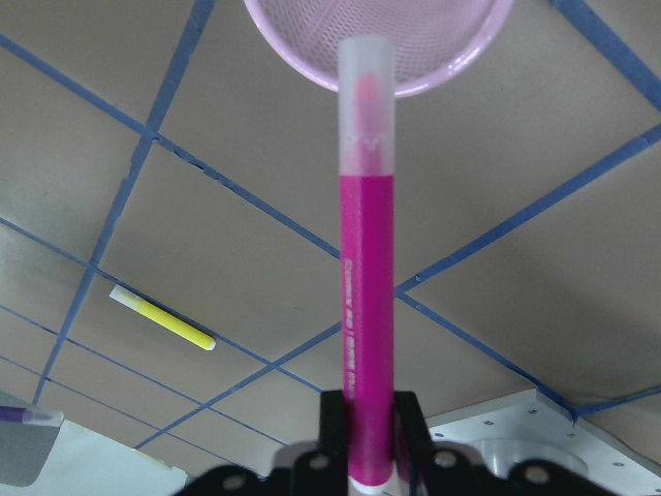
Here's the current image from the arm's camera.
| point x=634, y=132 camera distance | 27 cm |
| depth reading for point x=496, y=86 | 27 cm |
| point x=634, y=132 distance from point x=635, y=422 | 36 cm |
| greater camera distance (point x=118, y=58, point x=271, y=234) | point x=271, y=234 |
